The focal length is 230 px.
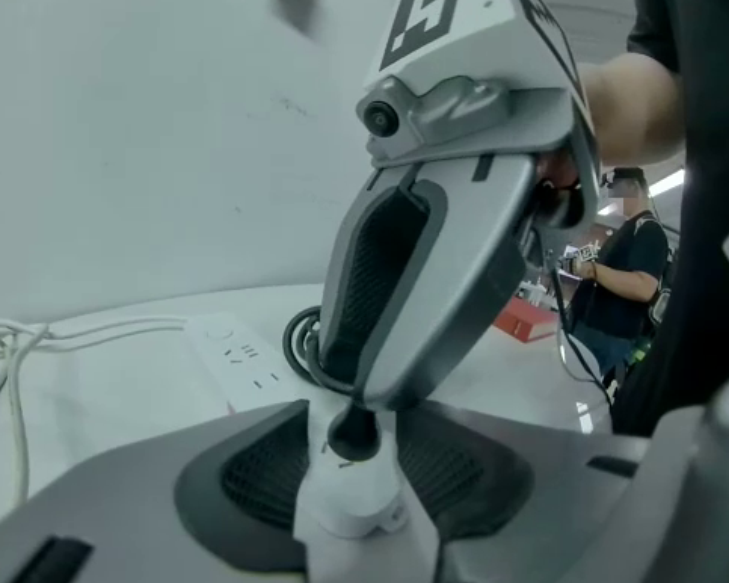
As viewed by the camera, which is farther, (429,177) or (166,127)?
(166,127)

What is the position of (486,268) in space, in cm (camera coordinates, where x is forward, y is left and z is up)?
(7.8, -4.5, 0.8)

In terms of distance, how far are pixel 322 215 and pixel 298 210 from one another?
0.06m

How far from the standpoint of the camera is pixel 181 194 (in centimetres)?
23.4

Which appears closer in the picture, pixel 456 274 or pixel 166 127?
pixel 456 274

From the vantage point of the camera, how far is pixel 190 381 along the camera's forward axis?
0.473ft

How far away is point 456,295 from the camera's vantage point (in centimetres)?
8.0

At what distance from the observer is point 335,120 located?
392mm

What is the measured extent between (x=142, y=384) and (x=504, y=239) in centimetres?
24.6

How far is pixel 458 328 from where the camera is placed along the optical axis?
0.09m

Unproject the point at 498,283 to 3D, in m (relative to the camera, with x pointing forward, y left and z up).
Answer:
(0.086, -0.054, 0.003)

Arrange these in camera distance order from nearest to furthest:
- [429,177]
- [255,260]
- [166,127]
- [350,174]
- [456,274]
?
[456,274] < [429,177] < [166,127] < [255,260] < [350,174]

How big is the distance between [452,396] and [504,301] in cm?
13.0

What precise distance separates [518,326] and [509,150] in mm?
344

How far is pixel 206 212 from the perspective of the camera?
269 mm

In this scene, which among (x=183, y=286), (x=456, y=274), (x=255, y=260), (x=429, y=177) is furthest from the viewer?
(x=255, y=260)

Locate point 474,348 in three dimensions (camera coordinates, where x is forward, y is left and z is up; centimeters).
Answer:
(28.4, -14.6, -7.4)

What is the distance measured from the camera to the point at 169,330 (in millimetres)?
194

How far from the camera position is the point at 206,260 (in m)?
0.29

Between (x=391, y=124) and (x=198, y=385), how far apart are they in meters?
0.22

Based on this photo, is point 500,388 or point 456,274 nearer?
point 456,274

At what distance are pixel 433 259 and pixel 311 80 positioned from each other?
446 millimetres

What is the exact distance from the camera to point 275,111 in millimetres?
292
